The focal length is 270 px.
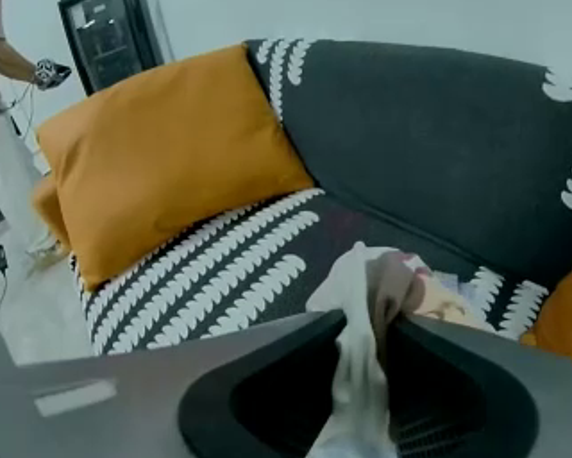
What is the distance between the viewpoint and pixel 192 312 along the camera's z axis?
428 millimetres

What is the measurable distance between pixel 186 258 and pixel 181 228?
58 millimetres

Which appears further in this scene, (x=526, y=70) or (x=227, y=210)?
(x=227, y=210)

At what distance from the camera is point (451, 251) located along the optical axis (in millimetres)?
388

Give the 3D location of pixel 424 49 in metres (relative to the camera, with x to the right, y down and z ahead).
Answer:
(0.184, -0.256, 0.295)

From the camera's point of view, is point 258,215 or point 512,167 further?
point 258,215

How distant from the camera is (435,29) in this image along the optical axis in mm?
291

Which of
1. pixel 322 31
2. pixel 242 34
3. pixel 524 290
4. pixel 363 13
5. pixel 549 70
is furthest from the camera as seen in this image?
pixel 242 34

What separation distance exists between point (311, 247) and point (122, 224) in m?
0.333

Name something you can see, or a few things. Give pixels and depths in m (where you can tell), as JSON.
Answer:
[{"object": "cloth", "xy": [367, 272]}, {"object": "seat", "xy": [211, 245], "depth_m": 0.522}]

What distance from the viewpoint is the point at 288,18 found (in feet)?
1.676

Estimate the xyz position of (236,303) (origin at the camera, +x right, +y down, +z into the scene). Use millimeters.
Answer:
(-75, 110, 417)

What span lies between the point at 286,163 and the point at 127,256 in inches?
14.14

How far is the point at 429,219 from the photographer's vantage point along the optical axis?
397 mm

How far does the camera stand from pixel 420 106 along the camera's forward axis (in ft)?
1.039

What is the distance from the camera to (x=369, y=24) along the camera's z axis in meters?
0.373

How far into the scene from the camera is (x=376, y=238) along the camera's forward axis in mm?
448

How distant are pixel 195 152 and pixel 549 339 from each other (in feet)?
2.008
